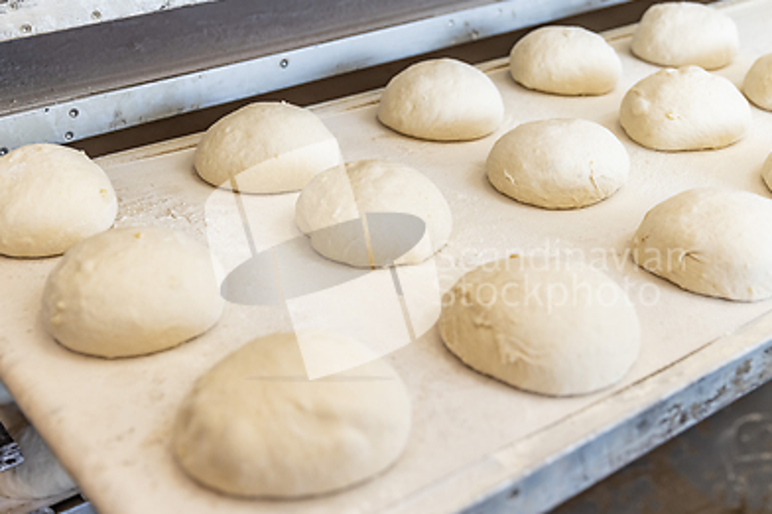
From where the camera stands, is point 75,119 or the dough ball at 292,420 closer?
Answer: Of point 75,119 and the dough ball at 292,420, the lower depth value goes to the dough ball at 292,420.
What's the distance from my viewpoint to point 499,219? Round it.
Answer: Point 499,219 appears at a camera distance of 104cm.
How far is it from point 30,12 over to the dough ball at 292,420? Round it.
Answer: Taking depth into account, point 30,12 and the dough ball at 292,420 are 45cm apart.
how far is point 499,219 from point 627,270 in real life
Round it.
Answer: Point 627,270 and point 499,219 are 14cm apart.
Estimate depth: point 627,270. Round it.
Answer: Point 627,270 has a depth from the camera of 97cm.
